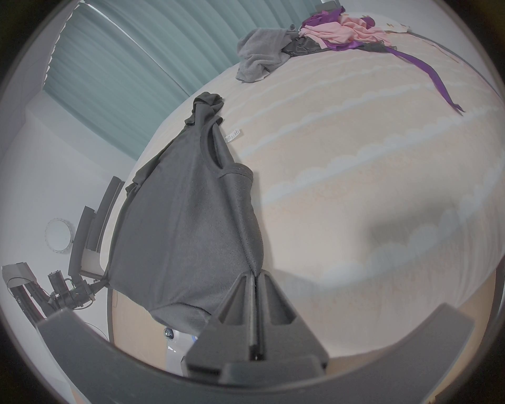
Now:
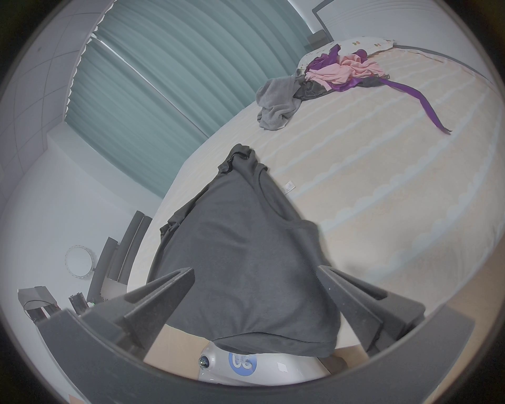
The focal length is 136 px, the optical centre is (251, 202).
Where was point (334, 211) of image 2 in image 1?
[296, 169]
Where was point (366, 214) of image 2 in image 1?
[342, 178]
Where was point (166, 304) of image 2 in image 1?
on the gripper
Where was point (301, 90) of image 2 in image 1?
[291, 45]
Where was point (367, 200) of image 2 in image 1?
[346, 160]
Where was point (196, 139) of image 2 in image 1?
[177, 98]
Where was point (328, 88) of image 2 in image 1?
[323, 46]
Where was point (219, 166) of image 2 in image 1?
[186, 120]
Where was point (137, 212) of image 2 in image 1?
[114, 178]
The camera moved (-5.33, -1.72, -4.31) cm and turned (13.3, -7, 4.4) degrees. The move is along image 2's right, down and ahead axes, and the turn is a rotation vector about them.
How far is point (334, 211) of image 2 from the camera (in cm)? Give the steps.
Same point in image 1: (296, 169)
Lens distortion: too large to triangulate
Depth ≈ 15.8 cm
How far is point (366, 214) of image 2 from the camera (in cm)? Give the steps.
Same point in image 1: (342, 178)
Lens distortion: too large to triangulate
Depth ≈ 12.9 cm
